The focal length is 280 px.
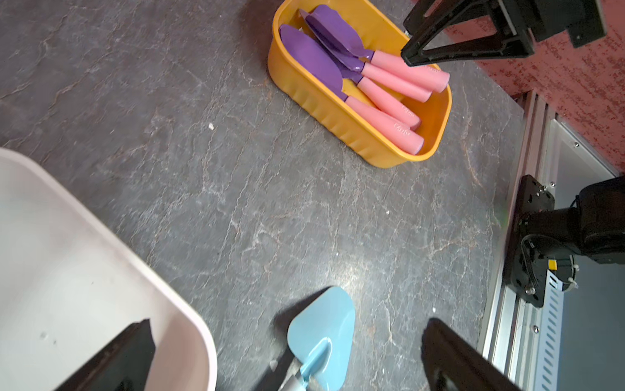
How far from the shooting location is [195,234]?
0.27 meters

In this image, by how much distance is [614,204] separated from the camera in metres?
0.37

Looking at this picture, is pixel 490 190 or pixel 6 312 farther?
pixel 490 190

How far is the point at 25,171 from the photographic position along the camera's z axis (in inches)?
6.98

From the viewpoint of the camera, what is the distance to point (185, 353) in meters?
0.24

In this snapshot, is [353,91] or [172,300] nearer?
[172,300]

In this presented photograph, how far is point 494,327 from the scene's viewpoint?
42.0 cm

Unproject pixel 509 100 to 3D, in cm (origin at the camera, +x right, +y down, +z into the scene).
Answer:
(38.5, -17.9, 58.2)

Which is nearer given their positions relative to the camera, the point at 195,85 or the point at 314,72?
the point at 195,85

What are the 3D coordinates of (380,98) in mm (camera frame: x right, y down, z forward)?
(95, -131, 402)

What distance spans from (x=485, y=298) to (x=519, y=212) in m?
0.16

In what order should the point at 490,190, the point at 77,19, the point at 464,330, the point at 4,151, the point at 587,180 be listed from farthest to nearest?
the point at 587,180 → the point at 490,190 → the point at 464,330 → the point at 77,19 → the point at 4,151

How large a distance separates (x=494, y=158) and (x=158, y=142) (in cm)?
53.0

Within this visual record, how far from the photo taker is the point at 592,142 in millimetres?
661

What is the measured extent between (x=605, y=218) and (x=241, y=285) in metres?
0.44

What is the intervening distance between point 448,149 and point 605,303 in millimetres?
370

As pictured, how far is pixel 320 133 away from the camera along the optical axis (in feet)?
1.21

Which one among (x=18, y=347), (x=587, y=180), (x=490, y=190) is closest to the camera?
(x=18, y=347)

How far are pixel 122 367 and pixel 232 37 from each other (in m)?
0.36

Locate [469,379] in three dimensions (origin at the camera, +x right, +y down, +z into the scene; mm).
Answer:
(39, 43, 79)

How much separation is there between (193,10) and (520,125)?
23.98 inches

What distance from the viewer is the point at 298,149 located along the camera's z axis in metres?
0.35

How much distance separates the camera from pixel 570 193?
584 millimetres
